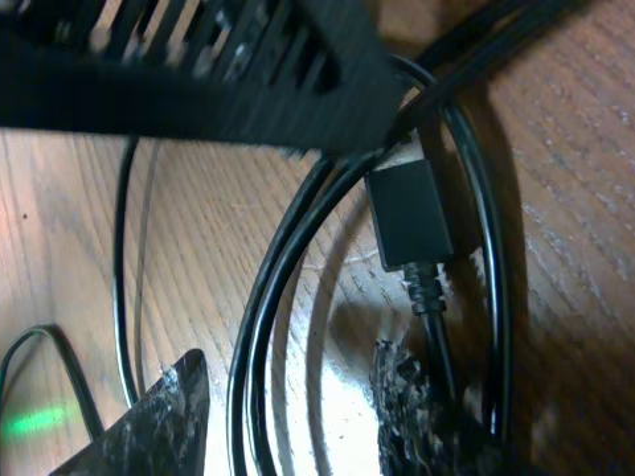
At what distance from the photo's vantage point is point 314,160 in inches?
4.52

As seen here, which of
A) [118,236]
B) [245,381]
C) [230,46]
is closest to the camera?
[230,46]

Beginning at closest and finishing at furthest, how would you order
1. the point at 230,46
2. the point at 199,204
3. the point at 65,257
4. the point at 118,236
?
the point at 230,46, the point at 199,204, the point at 118,236, the point at 65,257

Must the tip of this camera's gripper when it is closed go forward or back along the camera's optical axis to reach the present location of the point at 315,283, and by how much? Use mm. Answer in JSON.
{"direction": "forward", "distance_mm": 18}

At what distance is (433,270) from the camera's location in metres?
0.09

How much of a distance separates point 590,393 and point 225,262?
0.10 m

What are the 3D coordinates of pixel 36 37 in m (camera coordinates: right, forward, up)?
(-0.034, 0.049, 0.024)

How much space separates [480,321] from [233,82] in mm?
66

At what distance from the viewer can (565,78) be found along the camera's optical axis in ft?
0.27

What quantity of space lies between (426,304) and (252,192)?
63 mm

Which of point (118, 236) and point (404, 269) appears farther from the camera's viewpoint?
point (118, 236)

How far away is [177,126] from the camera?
0.06m

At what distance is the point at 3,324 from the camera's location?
0.25m

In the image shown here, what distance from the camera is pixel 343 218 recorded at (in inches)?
4.28

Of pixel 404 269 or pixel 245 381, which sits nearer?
pixel 404 269

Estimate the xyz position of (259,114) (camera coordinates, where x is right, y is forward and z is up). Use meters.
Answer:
(-0.009, 0.068, 0.020)

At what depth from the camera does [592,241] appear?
0.08m

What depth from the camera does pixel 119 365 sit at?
0.16 m

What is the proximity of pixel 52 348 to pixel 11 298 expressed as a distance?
0.07m

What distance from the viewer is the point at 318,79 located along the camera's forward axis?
7.2 cm

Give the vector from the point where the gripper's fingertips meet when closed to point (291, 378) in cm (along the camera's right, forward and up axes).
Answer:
(0.1, 2.2, -0.4)

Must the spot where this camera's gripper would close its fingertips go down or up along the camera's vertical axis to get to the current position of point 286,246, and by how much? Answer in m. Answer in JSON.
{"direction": "up", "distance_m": 0.032}

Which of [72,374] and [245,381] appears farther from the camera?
[72,374]

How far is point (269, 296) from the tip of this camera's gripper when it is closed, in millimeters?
27

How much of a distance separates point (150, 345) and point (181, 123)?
119 millimetres

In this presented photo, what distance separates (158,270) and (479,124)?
118mm

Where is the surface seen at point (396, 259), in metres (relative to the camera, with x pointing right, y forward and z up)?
(0.016, 0.090, -0.005)
